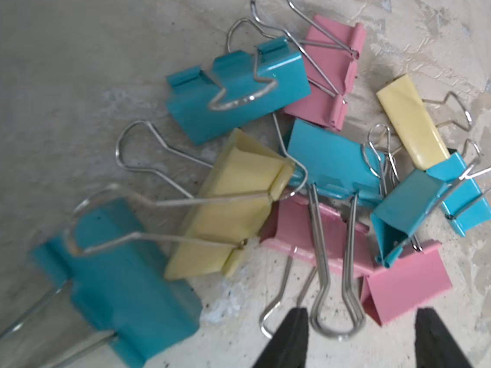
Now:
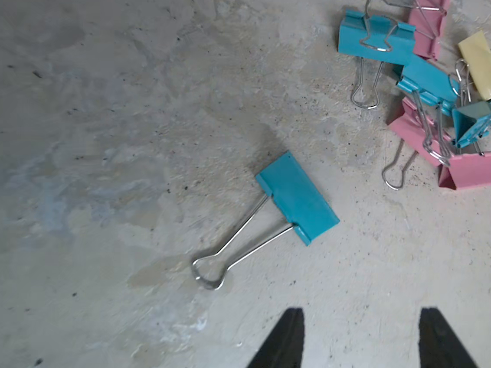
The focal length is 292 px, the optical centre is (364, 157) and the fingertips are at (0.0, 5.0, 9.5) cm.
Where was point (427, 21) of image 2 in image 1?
[325, 69]
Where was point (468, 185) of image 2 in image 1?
[402, 315]
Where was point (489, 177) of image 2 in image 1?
[430, 290]
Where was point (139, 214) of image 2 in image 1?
out of view
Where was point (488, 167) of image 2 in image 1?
[429, 271]
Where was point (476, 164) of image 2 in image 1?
[411, 269]
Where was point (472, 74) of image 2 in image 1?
[400, 134]
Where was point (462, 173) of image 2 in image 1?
[390, 295]
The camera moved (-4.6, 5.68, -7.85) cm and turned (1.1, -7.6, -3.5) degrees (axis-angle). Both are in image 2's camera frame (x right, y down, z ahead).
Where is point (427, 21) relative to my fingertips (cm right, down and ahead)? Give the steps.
In image 1: (325, 69)
Lens distortion: small
With the camera's turn undone = (325, 69) rotated by (-1.1, 7.6, 3.5) degrees = (369, 75)
Parallax in x = 369 − 427 = -58 px
Pixels from centre = 369 − 364 = 5 px
Depth = (focal length × move right − pixels from centre × move ahead) ÷ parallax = (292 × (-4.6) − 5 × (-7.85)) ÷ (-58) = (-1343.2 − (-39.25)) ÷ (-58) = -1303.95 ÷ (-58) = 22.5 cm
Right of the camera ≈ 4.8 cm
Down from the camera ≈ -9.8 cm
Offset = (right, down, depth) − fingertips = (4.8, -9.8, 22.5) − (0.0, 5.0, 9.5) = (4.8, -14.8, 13.0) cm
Between the fingers? no
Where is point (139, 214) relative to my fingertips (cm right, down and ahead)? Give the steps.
In image 1: out of view, so can't triangulate
Depth ≈ 15.0 cm
Right of the camera = (x − centre x) × depth ÷ focal length = (139 − 364) × 15.0 ÷ 292 = -11.6 cm
Down from the camera = (y − centre y) × depth ÷ focal length = (214 − 157) × 15.0 ÷ 292 = 2.9 cm
Offset = (right, down, depth) − fingertips = (-11.6, 2.9, 15.0) − (0.0, 5.0, 9.5) = (-11.6, -2.1, 5.5) cm
Between the fingers? no
